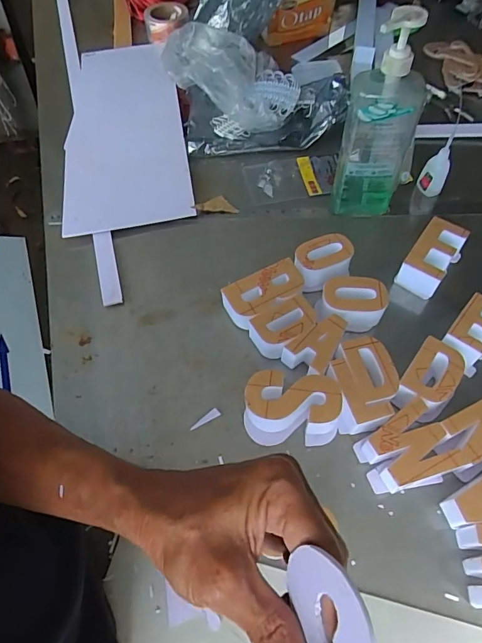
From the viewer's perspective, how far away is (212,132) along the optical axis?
2.661 ft

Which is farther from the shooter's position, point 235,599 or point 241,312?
point 241,312

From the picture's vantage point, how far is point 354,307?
1.827ft

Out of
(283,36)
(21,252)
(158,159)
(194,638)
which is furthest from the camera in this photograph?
(21,252)

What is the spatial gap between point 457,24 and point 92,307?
3.964 feet

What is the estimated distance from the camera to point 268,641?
0.632 feet

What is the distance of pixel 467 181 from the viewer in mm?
715

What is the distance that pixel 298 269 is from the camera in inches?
23.20

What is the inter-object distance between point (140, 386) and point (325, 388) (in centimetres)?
24.3

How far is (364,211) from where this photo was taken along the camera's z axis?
0.696 m

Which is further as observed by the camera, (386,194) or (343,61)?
(343,61)

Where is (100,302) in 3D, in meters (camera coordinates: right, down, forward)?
(-0.207, -0.028, 0.623)

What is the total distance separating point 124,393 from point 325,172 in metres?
0.518

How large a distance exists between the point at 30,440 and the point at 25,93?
6.439 ft

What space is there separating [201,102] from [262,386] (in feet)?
1.973

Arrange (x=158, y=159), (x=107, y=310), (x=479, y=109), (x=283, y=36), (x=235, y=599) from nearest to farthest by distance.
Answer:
1. (x=235, y=599)
2. (x=107, y=310)
3. (x=158, y=159)
4. (x=479, y=109)
5. (x=283, y=36)

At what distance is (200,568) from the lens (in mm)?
195

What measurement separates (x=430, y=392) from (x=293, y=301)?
0.200 m

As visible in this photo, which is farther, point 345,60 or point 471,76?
point 345,60

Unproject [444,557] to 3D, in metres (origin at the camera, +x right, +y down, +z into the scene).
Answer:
(0.216, 0.250, 0.446)

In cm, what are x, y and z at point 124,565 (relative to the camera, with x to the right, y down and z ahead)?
(-12.2, 25.4, 44.1)

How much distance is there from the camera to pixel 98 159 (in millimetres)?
845

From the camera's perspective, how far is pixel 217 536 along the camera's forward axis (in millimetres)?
204
